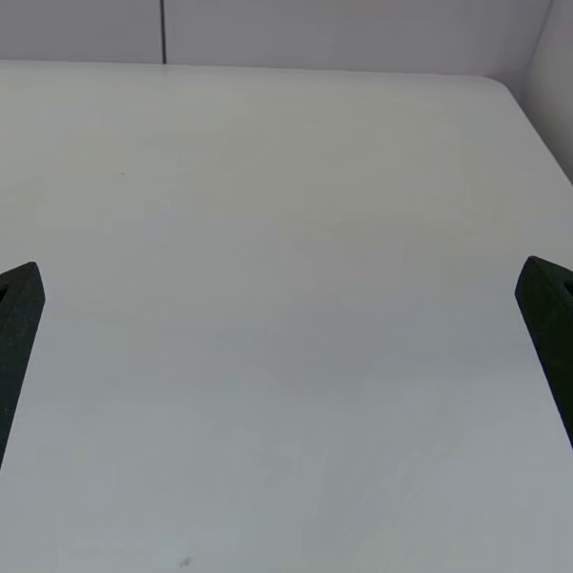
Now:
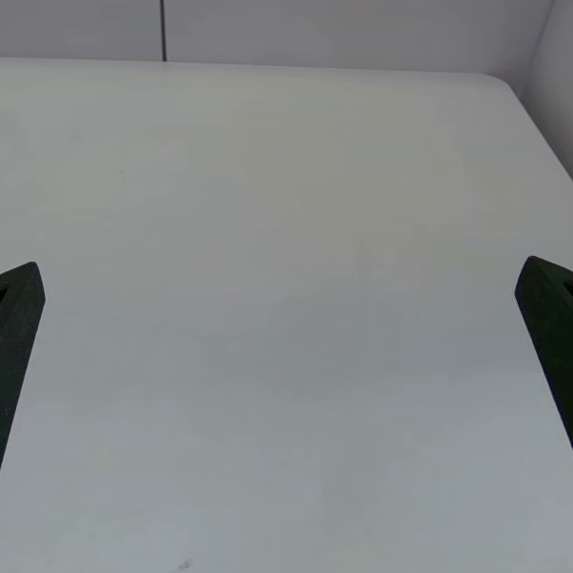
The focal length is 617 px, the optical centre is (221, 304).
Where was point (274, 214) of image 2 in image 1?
[274, 216]
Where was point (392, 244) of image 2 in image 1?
[391, 245]
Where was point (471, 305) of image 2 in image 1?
[470, 306]
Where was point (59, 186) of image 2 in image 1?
[59, 187]
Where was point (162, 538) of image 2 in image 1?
[162, 537]
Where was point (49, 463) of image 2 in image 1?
[50, 462]
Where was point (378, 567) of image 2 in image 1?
[376, 567]
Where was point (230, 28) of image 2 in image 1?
[230, 30]
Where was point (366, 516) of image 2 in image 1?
[365, 516]
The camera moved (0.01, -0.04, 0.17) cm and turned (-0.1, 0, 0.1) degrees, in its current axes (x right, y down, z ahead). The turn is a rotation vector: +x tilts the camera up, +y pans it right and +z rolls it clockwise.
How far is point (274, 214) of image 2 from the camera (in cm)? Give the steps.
Same point in image 1: (274, 216)
Lens distortion: small
Without the rotation = (274, 216) rotated by (0.1, 0, -0.1) degrees = (274, 215)
Disparity in y = 215 - 214 = 1 px, too small to triangulate
Depth ≈ 46.9 cm
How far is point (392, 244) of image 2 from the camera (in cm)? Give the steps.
Same point in image 1: (391, 245)
Lens distortion: small
Without the rotation = (391, 245) rotated by (0.1, 0, -0.1) degrees = (391, 244)
Disparity in x = 391 - 392 = -1 px, too small to triangulate
Depth ≈ 44.2 cm
